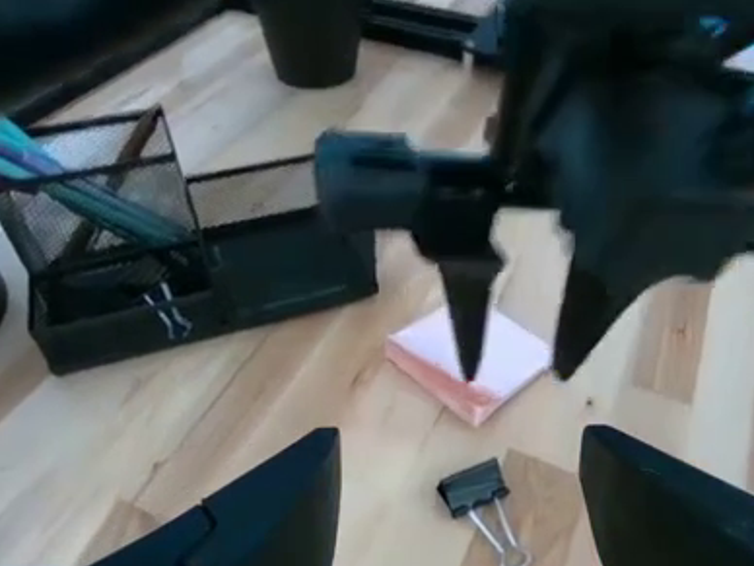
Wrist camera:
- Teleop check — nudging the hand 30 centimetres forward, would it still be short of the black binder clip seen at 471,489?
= No
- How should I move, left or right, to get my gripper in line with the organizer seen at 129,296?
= left
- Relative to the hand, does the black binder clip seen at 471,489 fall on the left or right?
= right
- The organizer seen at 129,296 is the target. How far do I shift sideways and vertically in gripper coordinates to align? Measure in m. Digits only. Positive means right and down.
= [-0.19, 0.05]
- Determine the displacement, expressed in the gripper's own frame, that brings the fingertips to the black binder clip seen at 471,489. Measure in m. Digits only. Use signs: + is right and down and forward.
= [0.02, 0.12, 0.18]
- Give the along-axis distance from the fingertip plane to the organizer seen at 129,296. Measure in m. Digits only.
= 0.28
